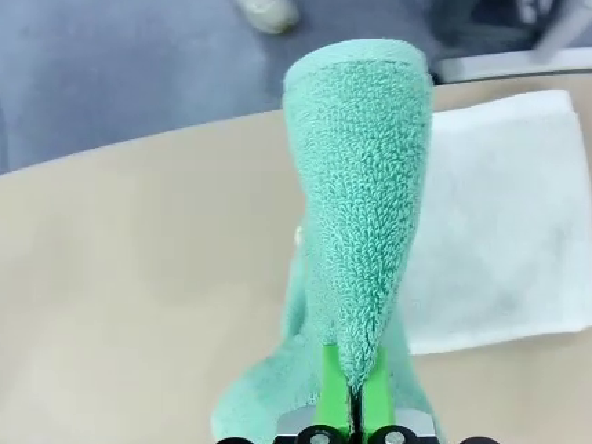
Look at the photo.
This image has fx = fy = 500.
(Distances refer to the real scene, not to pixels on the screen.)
Checking: how far is the spot at pixel x=588, y=93 from the spot at pixel x=55, y=330? No need to be exact.
Answer:
About 21 inches.
Estimate the real-world distance between the spot at pixel x=489, y=308 and the spot at pixel x=342, y=295. No need to be exact.
Answer:
About 11 inches.
Which has the larger depth value, the spot at pixel x=489, y=308 or the spot at pixel x=344, y=310?
Answer:
The spot at pixel x=489, y=308.
How far back from the lens is the spot at pixel x=55, y=330? No need to be exact.
Answer:
About 18 inches.
Which is nearer to us in this shot, the spot at pixel x=236, y=155 or the spot at pixel x=342, y=295?
Answer:
The spot at pixel x=342, y=295.
what is distance of the spot at pixel x=588, y=93 to the camera
No need to be exact.
Answer:
About 14 inches.
Estimate how far from the lens the spot at pixel x=364, y=35 is. No need to be exact.
Answer:
About 49 inches.
What distance separates the spot at pixel x=364, y=35 from the spot at pixel x=344, y=310? No need to be exact.
Answer:
About 49 inches.
